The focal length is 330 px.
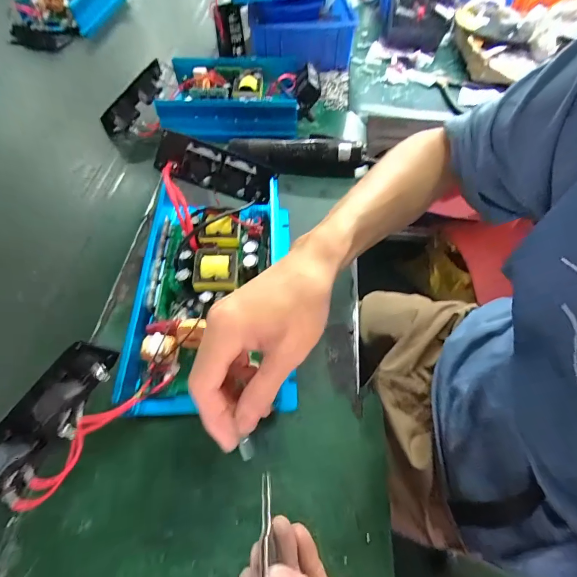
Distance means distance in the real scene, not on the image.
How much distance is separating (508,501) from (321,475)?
0.598ft

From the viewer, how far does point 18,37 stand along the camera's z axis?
0.703 m

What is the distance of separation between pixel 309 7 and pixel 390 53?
197mm

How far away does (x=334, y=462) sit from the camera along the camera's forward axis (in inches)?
11.60

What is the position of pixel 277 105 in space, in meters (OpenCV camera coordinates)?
(-0.017, -0.278, 0.502)

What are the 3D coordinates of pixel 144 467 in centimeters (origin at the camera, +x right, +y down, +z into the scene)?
(-12.5, 15.5, 28.7)

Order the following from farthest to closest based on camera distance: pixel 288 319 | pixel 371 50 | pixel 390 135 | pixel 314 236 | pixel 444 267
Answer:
pixel 444 267 → pixel 371 50 → pixel 390 135 → pixel 314 236 → pixel 288 319

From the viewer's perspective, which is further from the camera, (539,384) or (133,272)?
(133,272)

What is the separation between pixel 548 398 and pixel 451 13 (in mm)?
733

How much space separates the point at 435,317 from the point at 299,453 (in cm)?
32.3

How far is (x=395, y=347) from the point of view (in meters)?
0.491

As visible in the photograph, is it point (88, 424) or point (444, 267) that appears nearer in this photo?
point (88, 424)

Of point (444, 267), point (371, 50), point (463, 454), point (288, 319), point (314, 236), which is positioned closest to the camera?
point (288, 319)

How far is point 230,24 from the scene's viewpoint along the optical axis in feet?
2.109

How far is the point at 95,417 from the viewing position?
0.841 ft

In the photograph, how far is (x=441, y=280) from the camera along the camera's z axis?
3.779 ft

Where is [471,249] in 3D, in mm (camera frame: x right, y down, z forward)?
(425, -91, 766)

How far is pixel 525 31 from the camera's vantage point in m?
0.607

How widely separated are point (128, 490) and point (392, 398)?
0.327 meters

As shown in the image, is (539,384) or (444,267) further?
(444,267)

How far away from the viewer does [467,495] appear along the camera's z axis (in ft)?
1.148

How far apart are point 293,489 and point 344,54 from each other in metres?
0.714

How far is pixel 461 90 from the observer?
59.1cm
